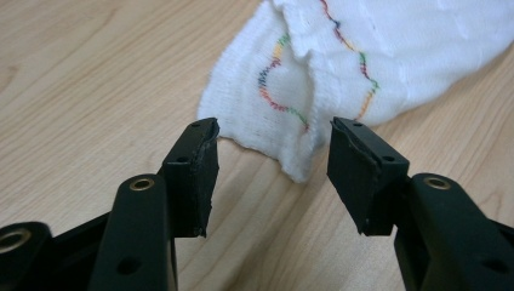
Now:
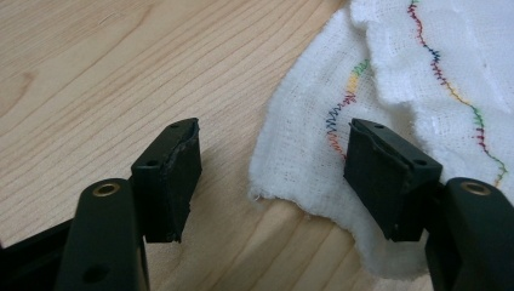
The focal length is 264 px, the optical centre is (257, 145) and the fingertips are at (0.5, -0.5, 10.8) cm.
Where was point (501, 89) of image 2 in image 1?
[386, 42]
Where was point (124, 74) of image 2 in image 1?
[95, 61]
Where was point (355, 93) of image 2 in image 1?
[280, 58]
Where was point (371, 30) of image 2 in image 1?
[287, 10]
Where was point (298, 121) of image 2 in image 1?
[236, 81]
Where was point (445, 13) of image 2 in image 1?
out of view
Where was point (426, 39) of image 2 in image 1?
[330, 14]
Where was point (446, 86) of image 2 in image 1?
[344, 43]
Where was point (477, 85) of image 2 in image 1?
[366, 40]
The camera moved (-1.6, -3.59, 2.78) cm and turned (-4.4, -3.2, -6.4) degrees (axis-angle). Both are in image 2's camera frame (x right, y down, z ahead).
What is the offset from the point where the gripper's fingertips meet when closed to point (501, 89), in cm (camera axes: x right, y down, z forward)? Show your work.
Match in image 1: (386, 42)
Lens distortion: small
Corrected for the turn = (386, 42) rotated by (4.4, 3.2, 6.4) degrees = (422, 31)
Disparity in x = 422 − 501 = -79 px
Pixels from centre = 422 − 257 = 165 px
Depth = (focal length × move right − pixels from centre × move ahead) ÷ disparity = (264 × (-1.6) − 165 × 2.78) ÷ (-79) = (-422.4 − 458.7) ÷ (-79) = -881.1 ÷ (-79) = 11.2 cm
Right of the camera ≈ 10.5 cm
Down from the camera ≈ -2.4 cm
Offset = (right, down, depth) − fingertips = (10.5, -2.4, 11.2) − (0.5, -0.5, 10.8) = (10.0, -1.9, 0.4) cm
Between the fingers? no
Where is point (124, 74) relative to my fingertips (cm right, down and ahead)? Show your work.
Match in image 1: (95, 61)
Lens distortion: small
Corrected for the turn = (95, 61) rotated by (4.4, 3.2, 6.4) degrees = (121, 24)
Disparity in y = 24 − 74 = -50 px
Pixels from centre = 24 − 145 = -121 px
Depth = (focal length × move down − pixels from centre × move ahead) ÷ disparity = (264 × (-3.59) − (-121) × 2.78) ÷ (-50) = (-947.76 − (-336.38)) ÷ (-50) = -611.38 ÷ (-50) = 12.2 cm
Right of the camera = (x − centre x) × depth ÷ focal length = (124 − 257) × 12.2 ÷ 264 = -6.1 cm
Down from the camera = (y − centre y) × depth ÷ focal length = (74 − 145) × 12.2 ÷ 264 = -3.3 cm
Offset = (right, down, depth) − fingertips = (-6.1, -3.3, 12.2) − (0.5, -0.5, 10.8) = (-6.6, -2.8, 1.4) cm
Between the fingers? no
